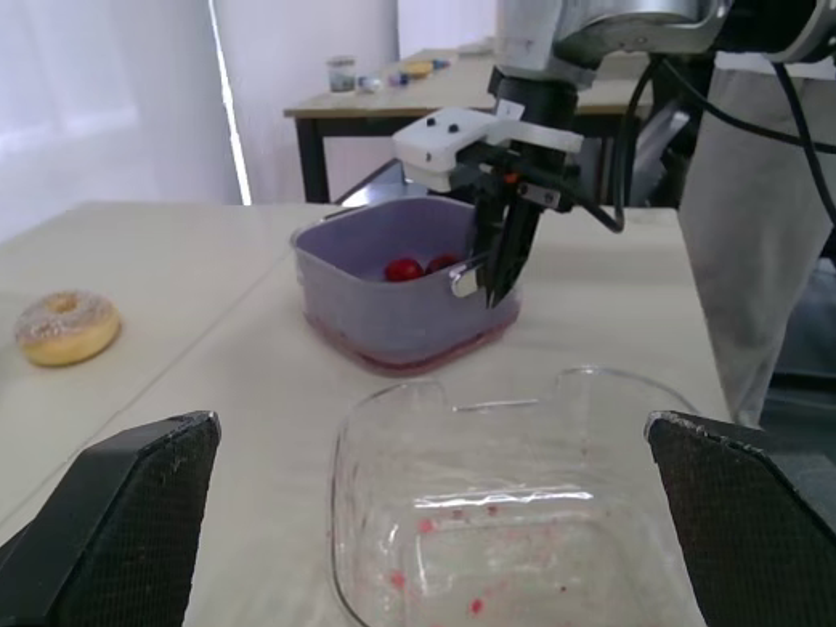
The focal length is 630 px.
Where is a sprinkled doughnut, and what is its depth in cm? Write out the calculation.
Location: (66, 327)
Opposite edges: (19, 343), (116, 311)
Apparent span = √((116 - 19)² + (343 - 311)²) = 102 px
True span ≈ 7.7 cm
Distance = focal length · true span / apparent span = 630 · 7.7 / 102 = 47.6 cm
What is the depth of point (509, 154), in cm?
36.4
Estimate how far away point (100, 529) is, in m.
0.062
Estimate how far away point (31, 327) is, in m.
0.487
